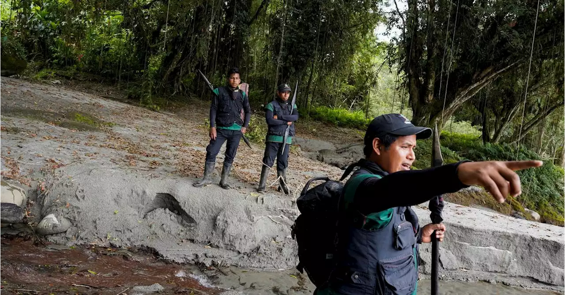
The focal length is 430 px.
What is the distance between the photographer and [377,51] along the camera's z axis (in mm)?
18891

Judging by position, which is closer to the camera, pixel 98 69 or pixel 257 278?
pixel 257 278

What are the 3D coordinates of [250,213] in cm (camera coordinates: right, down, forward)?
(-46, 94, 611)

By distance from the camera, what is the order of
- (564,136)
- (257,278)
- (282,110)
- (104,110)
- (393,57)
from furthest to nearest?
(564,136), (393,57), (104,110), (282,110), (257,278)

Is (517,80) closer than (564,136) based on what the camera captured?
Yes

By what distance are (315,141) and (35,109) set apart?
7.86m

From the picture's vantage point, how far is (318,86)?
60.5 ft

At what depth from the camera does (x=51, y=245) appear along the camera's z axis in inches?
206

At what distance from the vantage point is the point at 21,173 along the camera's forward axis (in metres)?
6.13

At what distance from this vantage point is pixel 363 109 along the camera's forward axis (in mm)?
25484

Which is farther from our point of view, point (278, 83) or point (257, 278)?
point (278, 83)

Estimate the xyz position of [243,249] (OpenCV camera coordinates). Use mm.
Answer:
(-526, 1378, 5777)

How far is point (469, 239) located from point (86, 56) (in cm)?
1636

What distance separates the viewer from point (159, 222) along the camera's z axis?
5.95 metres

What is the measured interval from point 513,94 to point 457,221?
14.3 metres

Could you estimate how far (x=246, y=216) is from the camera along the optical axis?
608 centimetres

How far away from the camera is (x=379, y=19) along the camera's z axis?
15.7m

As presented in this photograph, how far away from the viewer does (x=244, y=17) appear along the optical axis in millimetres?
16891

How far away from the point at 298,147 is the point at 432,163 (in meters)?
9.91

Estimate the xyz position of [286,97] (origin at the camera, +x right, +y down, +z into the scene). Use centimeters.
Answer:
(6, -76, 647)

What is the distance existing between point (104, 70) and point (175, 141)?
30.1 ft

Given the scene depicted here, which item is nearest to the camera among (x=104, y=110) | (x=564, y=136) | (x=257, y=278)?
(x=257, y=278)

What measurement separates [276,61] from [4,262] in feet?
42.8
